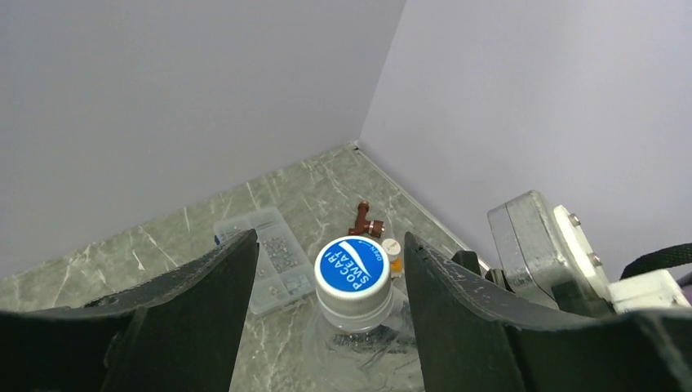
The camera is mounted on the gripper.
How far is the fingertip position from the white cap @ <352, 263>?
18 millimetres.
